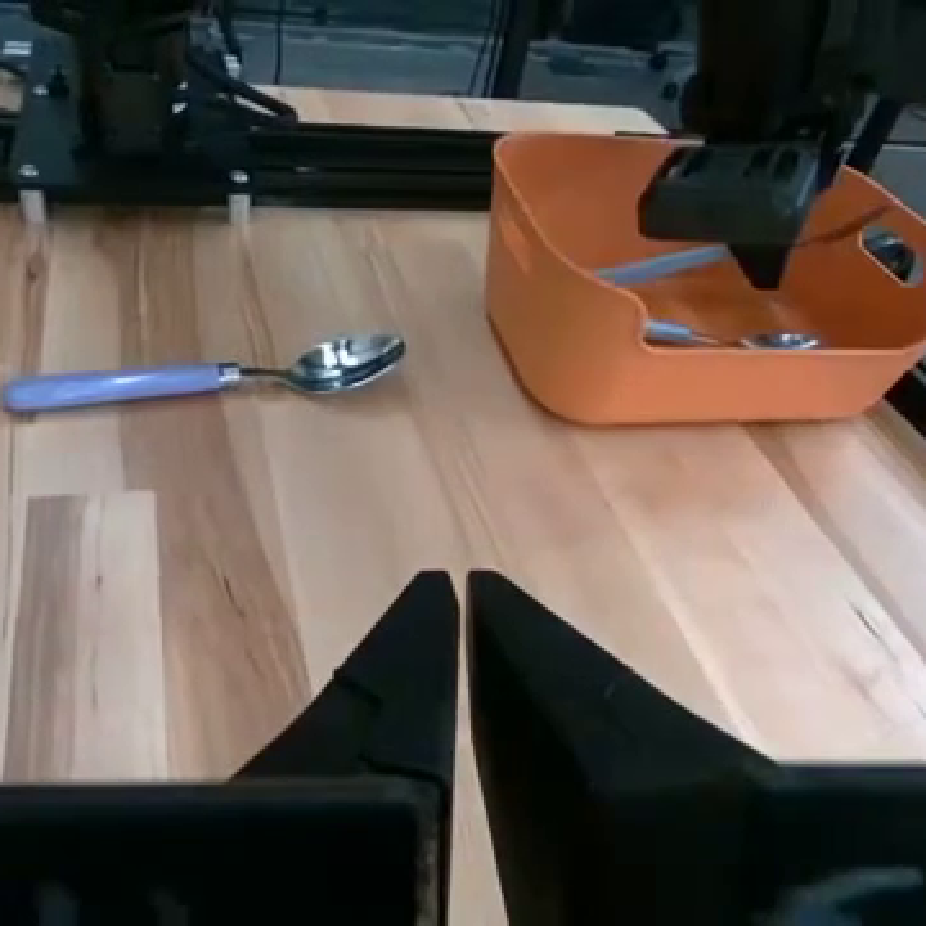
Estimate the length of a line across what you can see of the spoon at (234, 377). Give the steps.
Physical size ≈ 16.4 cm
Opposite edges: (6, 406), (402, 357)
Size in pixels = √((402 − 6)² + (406 − 357)²) = 399 px
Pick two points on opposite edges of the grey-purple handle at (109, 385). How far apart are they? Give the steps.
Physical size ≈ 9.3 cm
Opposite edges: (3, 397), (238, 371)
Size in pixels = √((238 − 3)² + (397 − 371)²) = 236 px
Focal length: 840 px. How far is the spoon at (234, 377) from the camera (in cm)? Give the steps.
Depth = focal length × physical size ÷ size in pixels = 840 × 16.4 ÷ 399 = 34.5 cm
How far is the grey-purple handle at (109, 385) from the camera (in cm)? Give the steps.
Depth = focal length × physical size ÷ size in pixels = 840 × 9.3 ÷ 236 = 33.1 cm
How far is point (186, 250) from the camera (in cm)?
43.0
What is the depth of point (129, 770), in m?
0.23
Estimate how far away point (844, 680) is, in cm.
28.8
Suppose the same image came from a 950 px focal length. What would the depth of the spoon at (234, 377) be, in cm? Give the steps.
Depth = focal length × physical size ÷ size in pixels = 950 × 16.4 ÷ 399 = 39.0 cm
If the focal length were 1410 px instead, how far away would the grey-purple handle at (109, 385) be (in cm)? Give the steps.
Depth = focal length × physical size ÷ size in pixels = 1410 × 9.3 ÷ 236 = 55.6 cm
